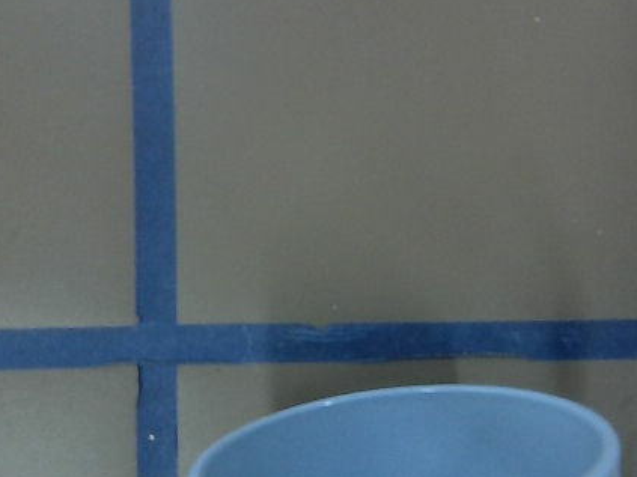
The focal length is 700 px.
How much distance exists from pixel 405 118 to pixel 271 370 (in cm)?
7.1

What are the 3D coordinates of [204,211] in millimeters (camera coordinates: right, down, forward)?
(-28, -7, 175)

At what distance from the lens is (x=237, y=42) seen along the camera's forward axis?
177 millimetres

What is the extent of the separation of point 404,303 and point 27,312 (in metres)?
0.093

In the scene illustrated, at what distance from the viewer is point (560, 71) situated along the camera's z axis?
17.4 centimetres

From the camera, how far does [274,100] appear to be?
0.176 metres

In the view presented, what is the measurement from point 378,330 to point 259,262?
0.034m

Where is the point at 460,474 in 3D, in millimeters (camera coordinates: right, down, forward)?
(33, 55, 157)

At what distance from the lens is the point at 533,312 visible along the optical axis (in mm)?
171

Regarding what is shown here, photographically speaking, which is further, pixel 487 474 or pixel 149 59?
pixel 149 59

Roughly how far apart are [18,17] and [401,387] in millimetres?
131

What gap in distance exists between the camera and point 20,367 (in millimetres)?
174

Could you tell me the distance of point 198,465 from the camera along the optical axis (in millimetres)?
147

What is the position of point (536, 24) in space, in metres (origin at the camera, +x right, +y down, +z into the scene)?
(0.054, -0.053, 0.174)

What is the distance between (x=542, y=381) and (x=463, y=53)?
0.084 m

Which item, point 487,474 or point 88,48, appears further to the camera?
point 88,48

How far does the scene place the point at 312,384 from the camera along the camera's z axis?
0.171m

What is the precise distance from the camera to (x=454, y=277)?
0.563 ft

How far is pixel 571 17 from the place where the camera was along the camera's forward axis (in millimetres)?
174

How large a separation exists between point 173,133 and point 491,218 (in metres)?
0.081
